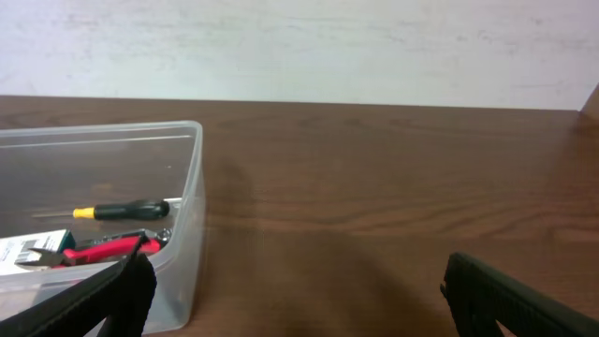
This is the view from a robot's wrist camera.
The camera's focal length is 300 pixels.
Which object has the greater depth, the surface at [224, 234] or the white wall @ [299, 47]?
The white wall @ [299, 47].
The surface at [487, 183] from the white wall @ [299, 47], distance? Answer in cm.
37.6 cm.
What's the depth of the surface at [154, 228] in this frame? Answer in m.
0.327 m.
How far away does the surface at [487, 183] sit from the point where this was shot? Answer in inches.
15.9 in.
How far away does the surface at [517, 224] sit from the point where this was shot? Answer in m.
0.342 m.
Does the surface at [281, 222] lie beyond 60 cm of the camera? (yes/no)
No.
